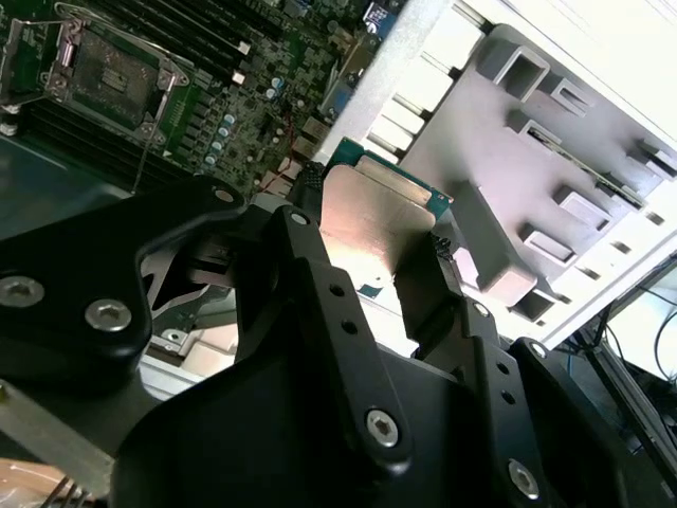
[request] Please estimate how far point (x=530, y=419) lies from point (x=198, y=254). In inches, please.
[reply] 3.2
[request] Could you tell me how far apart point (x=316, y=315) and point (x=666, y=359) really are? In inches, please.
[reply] 74.5
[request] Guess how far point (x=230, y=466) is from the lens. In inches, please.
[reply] 2.2
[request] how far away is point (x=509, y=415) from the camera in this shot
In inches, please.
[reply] 3.1
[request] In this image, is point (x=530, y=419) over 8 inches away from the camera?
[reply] no
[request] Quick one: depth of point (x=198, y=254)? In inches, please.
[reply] 4.0
